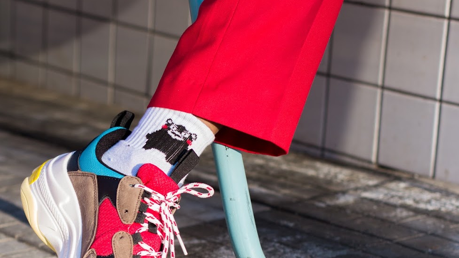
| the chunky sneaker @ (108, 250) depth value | 1487mm |
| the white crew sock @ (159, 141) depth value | 1506mm |
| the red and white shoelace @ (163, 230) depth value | 1500mm |
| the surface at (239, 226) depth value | 1583mm |
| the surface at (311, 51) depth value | 1476mm |
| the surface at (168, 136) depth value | 1502mm |
